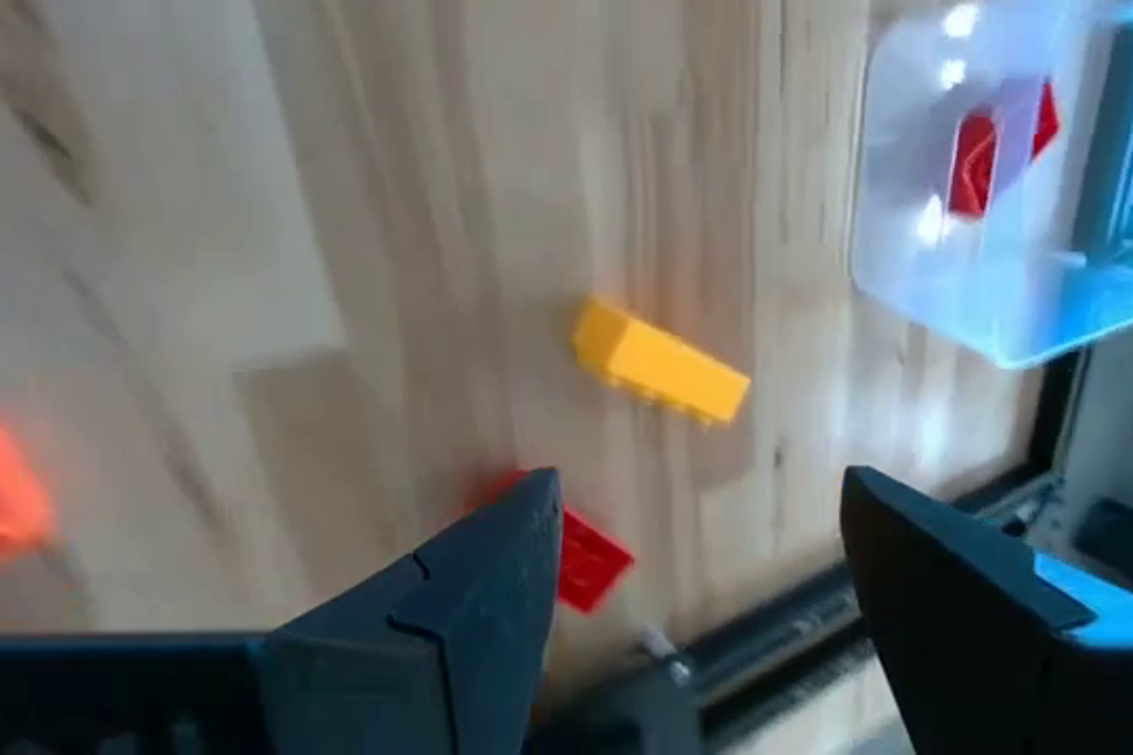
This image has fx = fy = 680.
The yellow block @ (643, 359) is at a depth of 24.6cm.
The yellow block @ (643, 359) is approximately 2.5cm in width.
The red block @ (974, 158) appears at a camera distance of 33.0cm.
